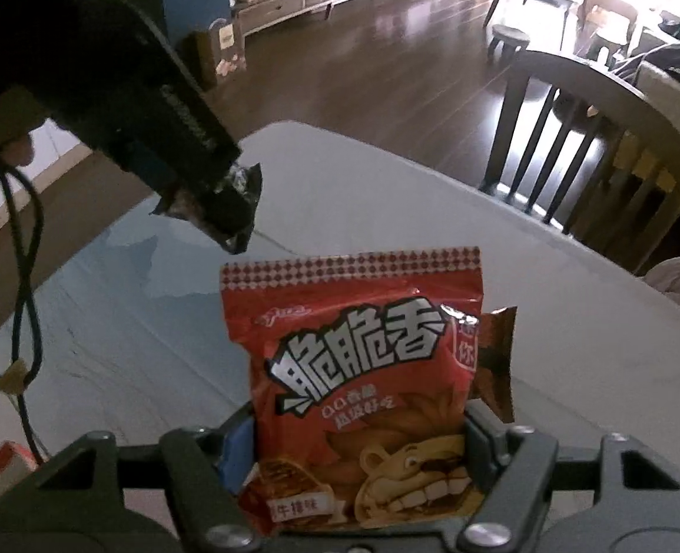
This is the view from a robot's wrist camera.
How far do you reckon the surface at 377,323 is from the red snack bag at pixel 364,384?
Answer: 1.7 cm
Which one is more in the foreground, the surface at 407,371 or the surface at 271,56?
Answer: the surface at 407,371
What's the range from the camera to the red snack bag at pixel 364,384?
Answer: 11.3 cm
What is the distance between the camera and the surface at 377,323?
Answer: 11.7 cm
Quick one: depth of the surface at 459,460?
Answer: 10.9 cm
